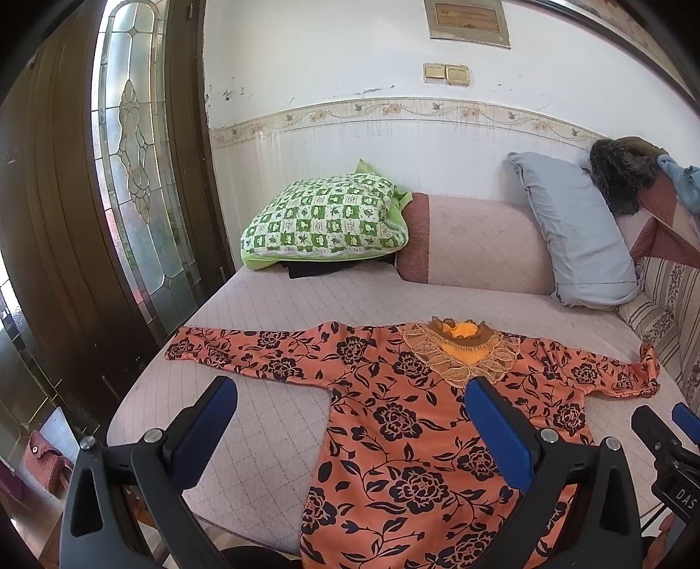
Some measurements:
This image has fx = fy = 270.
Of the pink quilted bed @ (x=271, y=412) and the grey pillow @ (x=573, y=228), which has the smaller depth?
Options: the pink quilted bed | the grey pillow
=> the pink quilted bed
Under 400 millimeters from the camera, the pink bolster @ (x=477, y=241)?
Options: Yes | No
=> No
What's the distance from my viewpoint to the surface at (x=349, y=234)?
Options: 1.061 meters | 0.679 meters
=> 0.679 meters
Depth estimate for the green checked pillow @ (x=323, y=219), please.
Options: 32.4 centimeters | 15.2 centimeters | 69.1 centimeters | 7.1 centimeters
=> 69.1 centimeters
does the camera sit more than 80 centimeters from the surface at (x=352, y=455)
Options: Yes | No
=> No
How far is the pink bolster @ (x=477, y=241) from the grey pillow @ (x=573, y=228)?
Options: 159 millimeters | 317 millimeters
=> 317 millimeters
